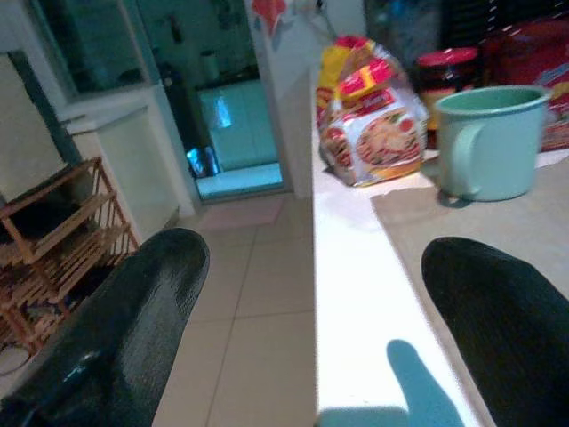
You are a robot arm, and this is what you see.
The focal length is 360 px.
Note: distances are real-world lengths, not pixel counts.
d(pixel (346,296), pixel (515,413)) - 17.8 cm
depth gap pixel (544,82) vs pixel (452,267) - 25.3 cm
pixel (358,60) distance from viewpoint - 35.9 cm
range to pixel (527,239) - 25.2 cm
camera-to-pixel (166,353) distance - 7.6 cm
